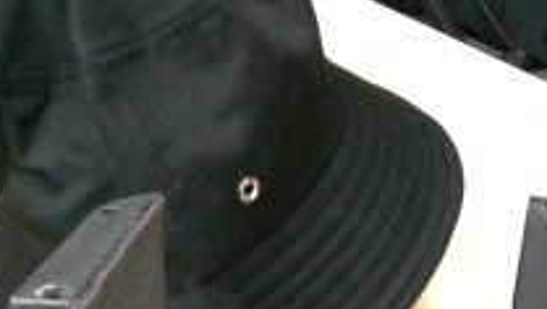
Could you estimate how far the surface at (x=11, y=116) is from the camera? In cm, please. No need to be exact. 21 cm.
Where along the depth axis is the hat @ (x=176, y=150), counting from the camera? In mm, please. 194 mm.
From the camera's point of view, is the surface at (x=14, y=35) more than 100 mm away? Yes.
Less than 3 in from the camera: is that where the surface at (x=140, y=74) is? No.
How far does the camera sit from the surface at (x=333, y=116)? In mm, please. 248 mm.
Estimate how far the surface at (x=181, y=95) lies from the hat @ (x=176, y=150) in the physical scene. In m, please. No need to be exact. 0.02 m.
